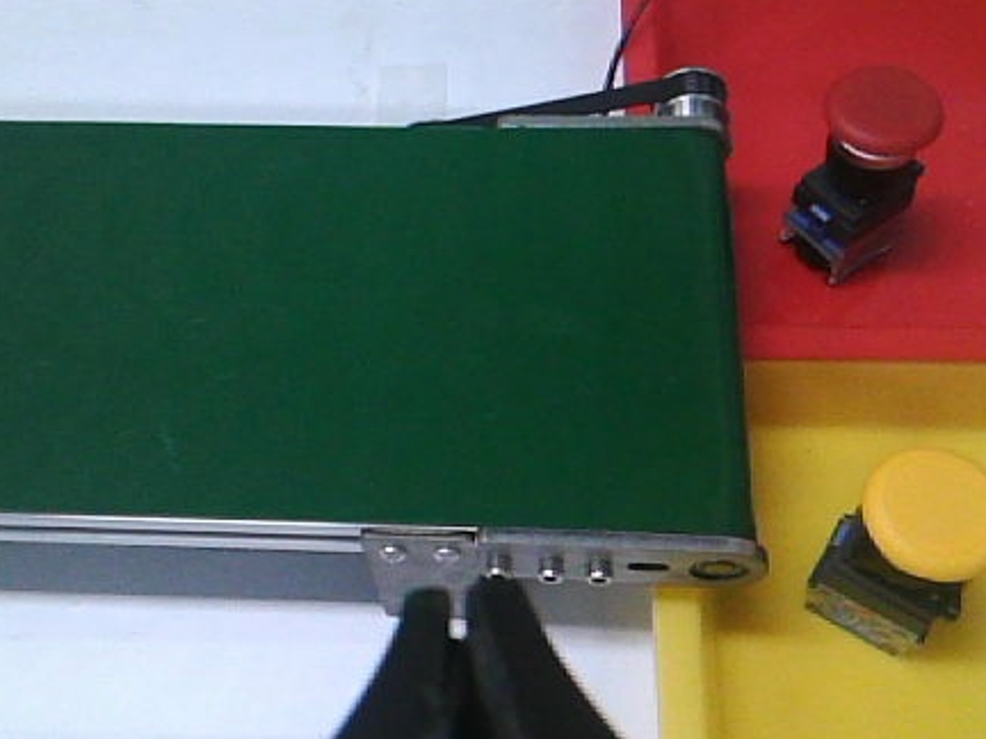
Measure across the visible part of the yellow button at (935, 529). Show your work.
Actual size ≈ 3.6 cm
Opposite edges: (935, 450), (935, 580)
Size in the image = 580 − 450 = 130 px
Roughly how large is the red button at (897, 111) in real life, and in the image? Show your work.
Actual size ≈ 3.6 cm
Opposite edges: (825, 111), (941, 111)
Size in the image = 941 − 825 = 116 px
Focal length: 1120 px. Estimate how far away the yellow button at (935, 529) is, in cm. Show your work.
Distance from the camera = focal length × actual size / size in the image = 1120 × 3.6 / 130 = 31.0 cm
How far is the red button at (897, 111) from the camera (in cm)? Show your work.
Distance from the camera = focal length × actual size / size in the image = 1120 × 3.6 / 116 = 34.8 cm
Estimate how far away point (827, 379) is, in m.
0.386
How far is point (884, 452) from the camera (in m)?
0.395
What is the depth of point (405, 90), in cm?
49.6
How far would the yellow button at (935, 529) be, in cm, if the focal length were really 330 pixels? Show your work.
Distance from the camera = focal length × actual size / size in the image = 330 × 3.6 / 130 = 9.1 cm
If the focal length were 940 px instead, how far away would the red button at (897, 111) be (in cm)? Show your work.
Distance from the camera = focal length × actual size / size in the image = 940 × 3.6 / 116 = 29.2 cm
